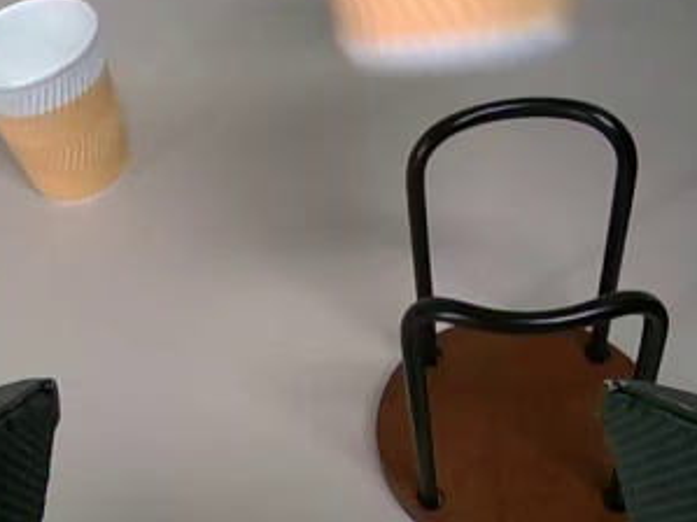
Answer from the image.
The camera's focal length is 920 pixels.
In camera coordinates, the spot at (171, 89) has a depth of 52 cm.
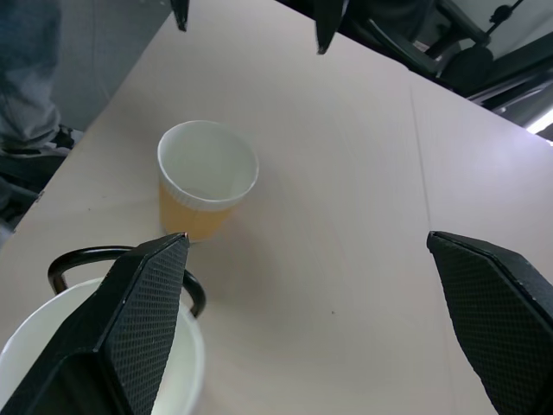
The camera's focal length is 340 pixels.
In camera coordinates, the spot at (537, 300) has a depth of 6 cm.
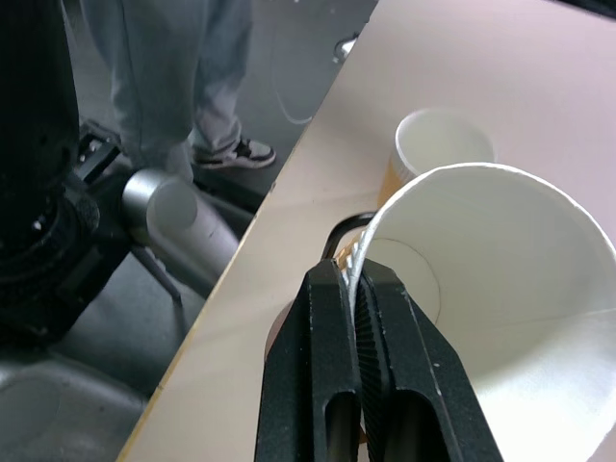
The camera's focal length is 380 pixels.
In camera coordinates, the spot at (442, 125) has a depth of 27 cm.
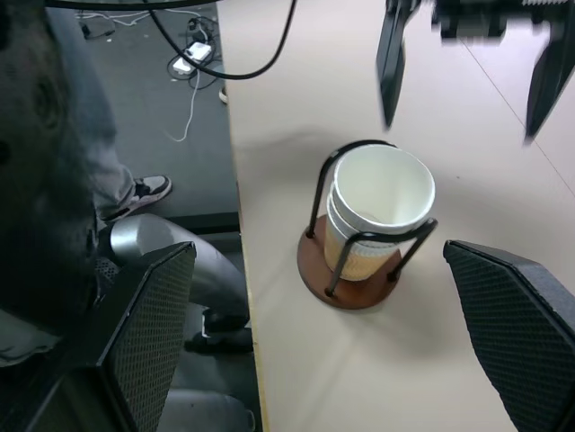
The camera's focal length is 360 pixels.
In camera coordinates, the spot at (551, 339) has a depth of 6 cm.
